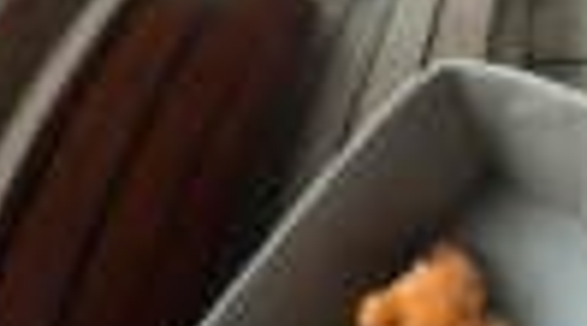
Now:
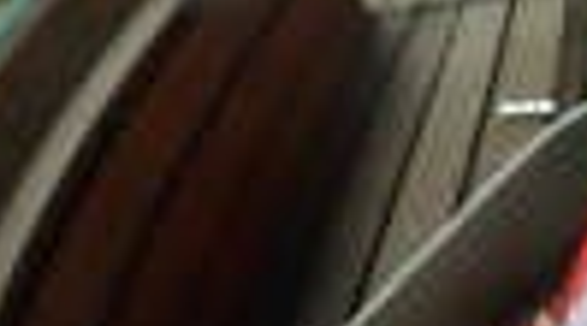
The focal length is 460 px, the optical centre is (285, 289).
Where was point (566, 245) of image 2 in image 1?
[450, 198]
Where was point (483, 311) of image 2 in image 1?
[379, 264]
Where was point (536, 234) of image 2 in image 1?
[421, 198]
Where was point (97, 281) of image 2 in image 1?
[51, 277]
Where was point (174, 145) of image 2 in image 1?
[118, 142]
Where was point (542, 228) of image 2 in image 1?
[426, 192]
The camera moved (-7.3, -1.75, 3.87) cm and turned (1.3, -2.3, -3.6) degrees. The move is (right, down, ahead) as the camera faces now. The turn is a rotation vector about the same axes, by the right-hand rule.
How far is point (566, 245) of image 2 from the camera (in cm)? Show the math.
Match in image 1: (450, 198)
Lens distortion: too large to triangulate
Estimated depth ~ 38.6 cm
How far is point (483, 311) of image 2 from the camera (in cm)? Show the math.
Match in image 1: (379, 264)
Lens distortion: too large to triangulate
Estimated depth ~ 40.1 cm
